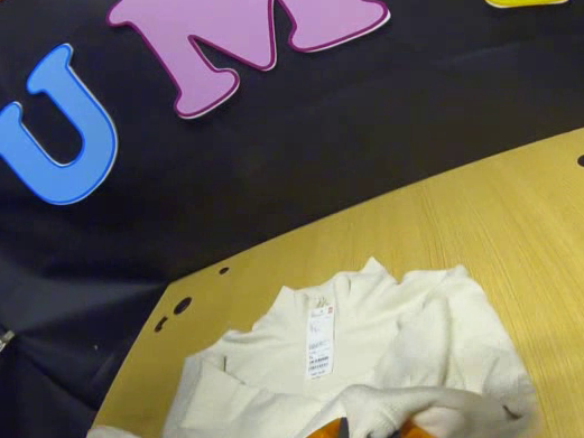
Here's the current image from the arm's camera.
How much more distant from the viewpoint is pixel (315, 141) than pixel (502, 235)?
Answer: approx. 0.207 m
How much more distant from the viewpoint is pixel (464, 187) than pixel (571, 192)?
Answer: approx. 0.160 m
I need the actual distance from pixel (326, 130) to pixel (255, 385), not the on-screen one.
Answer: approx. 0.455 m
